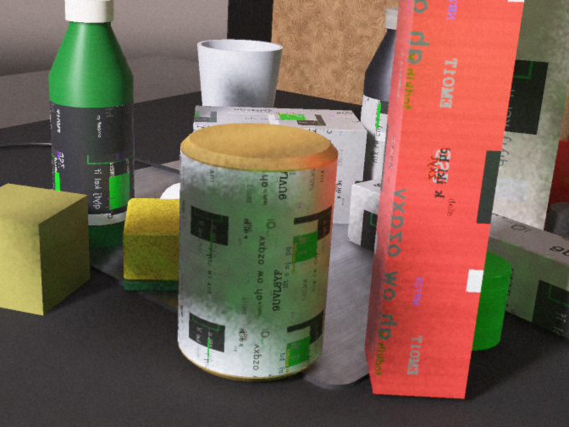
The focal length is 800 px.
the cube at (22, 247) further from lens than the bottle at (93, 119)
no
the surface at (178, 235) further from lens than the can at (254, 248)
yes
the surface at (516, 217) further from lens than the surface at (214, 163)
yes
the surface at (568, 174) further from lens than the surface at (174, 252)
yes
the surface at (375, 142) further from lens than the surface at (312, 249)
yes
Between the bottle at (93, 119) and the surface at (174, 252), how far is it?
around 0.104m
